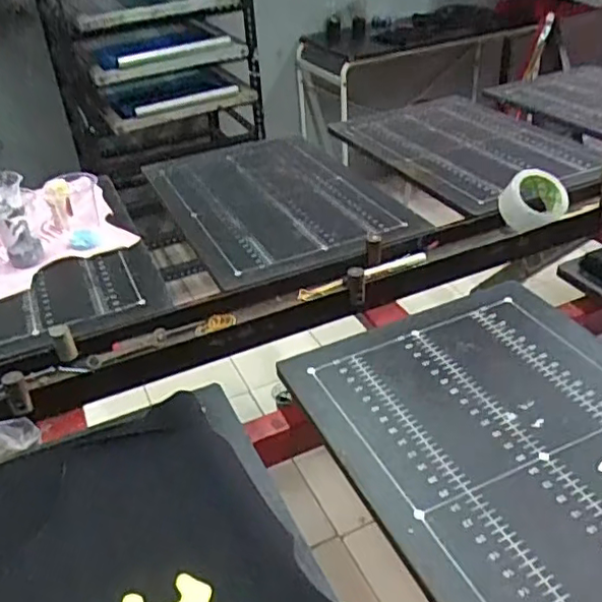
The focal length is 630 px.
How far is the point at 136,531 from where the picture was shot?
60.6 centimetres

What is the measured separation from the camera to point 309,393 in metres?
0.81

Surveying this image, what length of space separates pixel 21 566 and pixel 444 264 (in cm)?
72.3

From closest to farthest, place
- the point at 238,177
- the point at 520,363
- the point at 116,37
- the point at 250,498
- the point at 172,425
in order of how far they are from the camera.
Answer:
the point at 250,498
the point at 172,425
the point at 520,363
the point at 238,177
the point at 116,37

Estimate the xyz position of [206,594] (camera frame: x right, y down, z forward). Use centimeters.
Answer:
(-8.2, 25.4, 55.0)

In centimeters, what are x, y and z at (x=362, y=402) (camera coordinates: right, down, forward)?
(7.7, 12.6, 79.1)

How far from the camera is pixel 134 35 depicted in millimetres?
2118

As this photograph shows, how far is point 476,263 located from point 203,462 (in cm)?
57.4

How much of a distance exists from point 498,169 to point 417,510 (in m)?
0.89

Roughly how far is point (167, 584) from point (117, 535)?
0.07 meters

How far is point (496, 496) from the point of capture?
2.166 ft

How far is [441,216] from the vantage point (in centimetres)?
131.0

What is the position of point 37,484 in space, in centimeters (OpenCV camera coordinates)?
(-27.4, 19.1, 66.0)

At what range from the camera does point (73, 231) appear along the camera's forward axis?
1243 mm

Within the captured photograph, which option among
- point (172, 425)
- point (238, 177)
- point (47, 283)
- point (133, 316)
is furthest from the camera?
point (238, 177)

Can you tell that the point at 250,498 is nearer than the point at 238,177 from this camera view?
Yes

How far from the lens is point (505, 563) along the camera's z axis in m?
0.59

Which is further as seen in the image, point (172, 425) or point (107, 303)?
point (107, 303)

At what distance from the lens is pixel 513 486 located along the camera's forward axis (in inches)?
26.53

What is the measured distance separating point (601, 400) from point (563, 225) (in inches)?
16.48

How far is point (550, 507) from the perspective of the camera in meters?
0.65

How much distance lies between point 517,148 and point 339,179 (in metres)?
0.40

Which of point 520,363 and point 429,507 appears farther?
point 520,363
